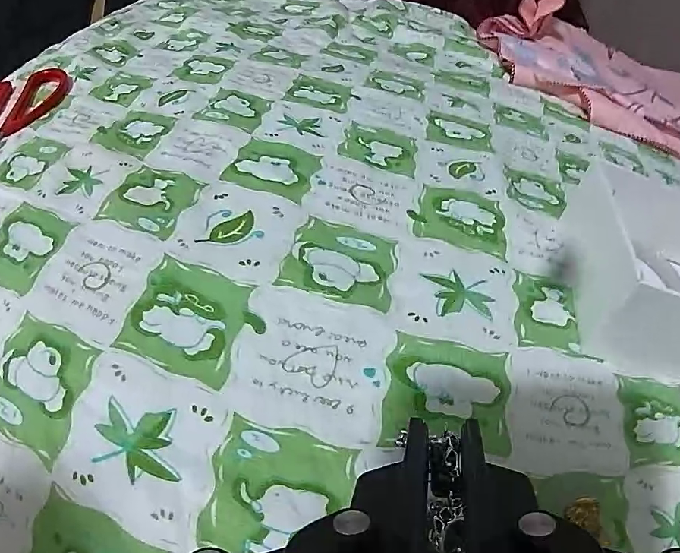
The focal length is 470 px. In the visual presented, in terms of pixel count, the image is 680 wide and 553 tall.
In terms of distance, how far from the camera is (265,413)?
0.452ft

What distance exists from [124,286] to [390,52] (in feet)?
1.018

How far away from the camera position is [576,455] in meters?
0.138

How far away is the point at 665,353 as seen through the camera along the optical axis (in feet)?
0.523

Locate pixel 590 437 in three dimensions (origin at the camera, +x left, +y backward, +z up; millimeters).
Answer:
(-89, -143, -58)

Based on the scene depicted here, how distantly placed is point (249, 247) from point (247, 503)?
10.0 centimetres

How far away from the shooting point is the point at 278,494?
0.396 feet

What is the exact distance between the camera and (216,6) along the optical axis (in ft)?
1.365

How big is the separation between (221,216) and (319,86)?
0.488 ft

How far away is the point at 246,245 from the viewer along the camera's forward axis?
18.6cm

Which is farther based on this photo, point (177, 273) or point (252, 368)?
point (177, 273)

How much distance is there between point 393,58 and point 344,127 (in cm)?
14.2

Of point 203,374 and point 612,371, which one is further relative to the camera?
point 612,371

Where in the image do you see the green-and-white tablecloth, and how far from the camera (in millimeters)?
(155,285), 165 millimeters

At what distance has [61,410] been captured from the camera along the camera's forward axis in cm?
12.7

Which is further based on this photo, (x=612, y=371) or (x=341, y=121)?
(x=341, y=121)

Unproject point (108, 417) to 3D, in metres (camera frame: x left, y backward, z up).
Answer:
(0.074, -0.128, -0.041)

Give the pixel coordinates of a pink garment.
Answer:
(633,96)

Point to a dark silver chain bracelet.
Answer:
(443,479)

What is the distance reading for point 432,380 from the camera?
0.154m
